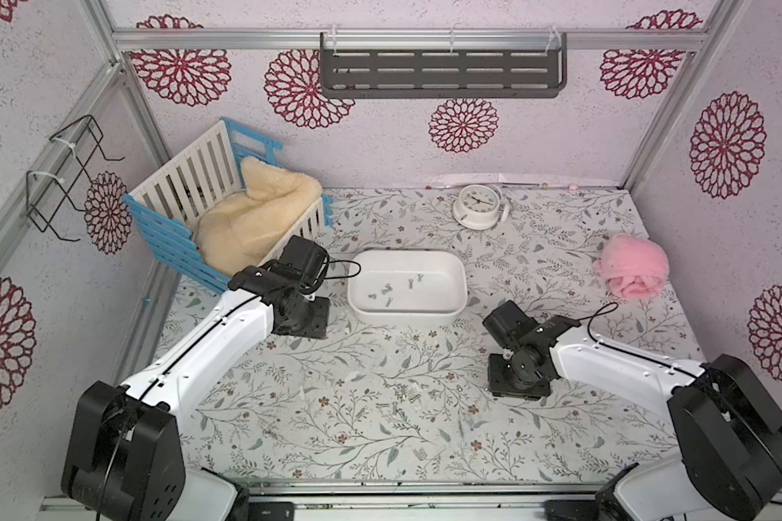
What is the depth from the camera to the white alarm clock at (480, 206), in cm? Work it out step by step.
Edge pixels: (451, 206), (508, 206)
Actual size ≈ 13.7 cm
Size in pixels = 508 - 451 = 57 px
Focal length ≈ 470 px
Depth = focal length × actual size / size in pixels = 470 × 13.7 / 57 = 113.0 cm
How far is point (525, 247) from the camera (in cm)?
112.8
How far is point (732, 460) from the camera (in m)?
0.43
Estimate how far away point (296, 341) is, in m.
0.97
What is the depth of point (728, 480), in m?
0.44
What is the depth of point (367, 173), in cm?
125.9
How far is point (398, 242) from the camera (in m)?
1.14
